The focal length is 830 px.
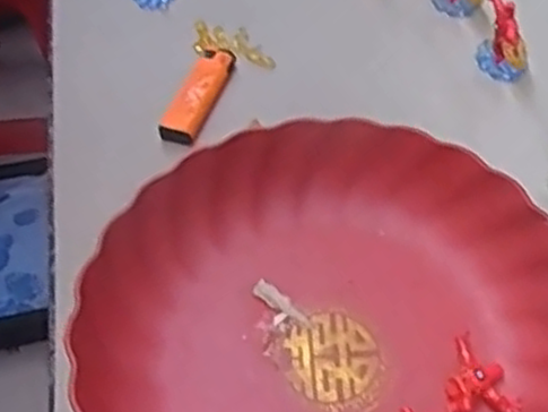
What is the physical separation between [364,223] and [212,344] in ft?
0.371

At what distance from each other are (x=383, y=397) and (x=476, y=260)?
94 mm

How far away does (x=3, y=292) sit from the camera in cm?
136.3

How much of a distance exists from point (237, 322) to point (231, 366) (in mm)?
28

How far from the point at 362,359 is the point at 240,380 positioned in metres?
0.065

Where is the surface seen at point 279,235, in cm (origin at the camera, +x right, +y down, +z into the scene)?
(0.3, 1.8, 48.8)

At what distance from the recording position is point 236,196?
48.3 cm

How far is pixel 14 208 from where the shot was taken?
60.14 inches

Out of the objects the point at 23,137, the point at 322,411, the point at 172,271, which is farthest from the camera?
the point at 23,137

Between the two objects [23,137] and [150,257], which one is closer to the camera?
[150,257]

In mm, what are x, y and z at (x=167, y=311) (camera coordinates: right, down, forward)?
(-57, 57, 446)

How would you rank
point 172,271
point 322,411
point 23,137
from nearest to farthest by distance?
point 322,411
point 172,271
point 23,137

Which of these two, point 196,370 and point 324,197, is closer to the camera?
point 196,370

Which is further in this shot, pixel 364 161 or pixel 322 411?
pixel 364 161

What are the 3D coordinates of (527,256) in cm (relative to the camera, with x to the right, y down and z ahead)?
(13.3, 2.6, 43.2)

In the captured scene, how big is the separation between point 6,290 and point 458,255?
3.491 feet

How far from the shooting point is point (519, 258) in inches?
17.19

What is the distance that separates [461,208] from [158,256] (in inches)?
6.78

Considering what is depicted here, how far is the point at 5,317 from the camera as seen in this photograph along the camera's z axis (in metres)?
1.334

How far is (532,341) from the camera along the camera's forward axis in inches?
16.32

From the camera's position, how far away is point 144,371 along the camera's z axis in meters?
0.419

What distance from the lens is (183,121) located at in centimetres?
54.3

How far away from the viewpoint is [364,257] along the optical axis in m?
0.472
